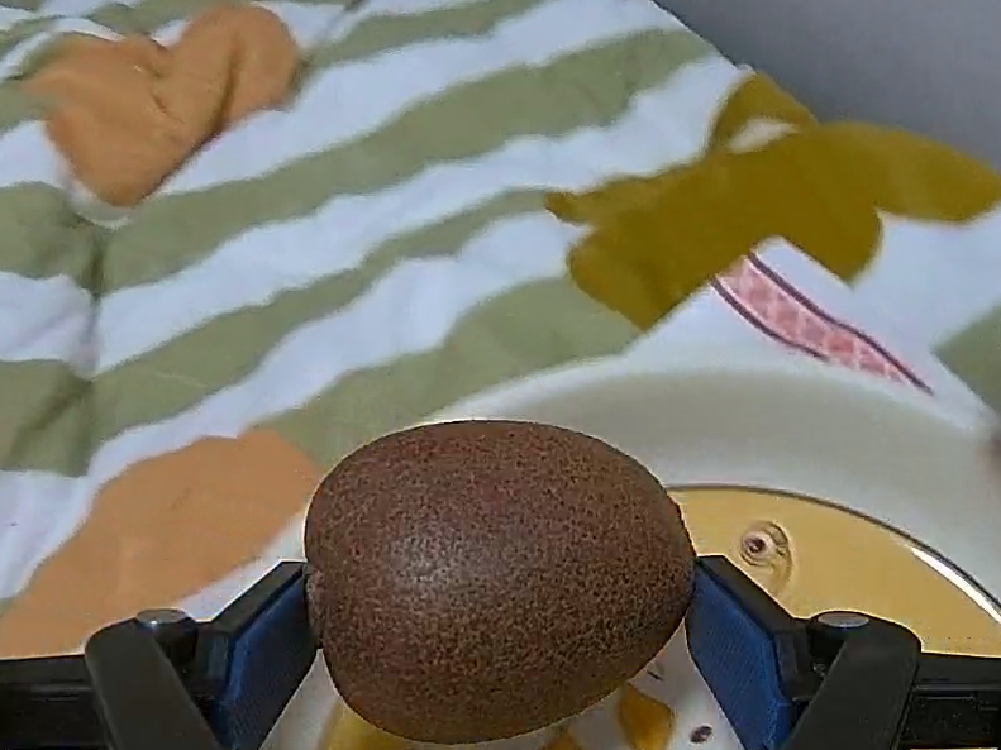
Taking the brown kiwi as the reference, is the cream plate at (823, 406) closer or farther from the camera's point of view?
farther
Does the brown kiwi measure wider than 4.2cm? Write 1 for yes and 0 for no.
1
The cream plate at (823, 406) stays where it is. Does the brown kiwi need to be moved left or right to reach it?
right
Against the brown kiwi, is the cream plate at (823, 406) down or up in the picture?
up
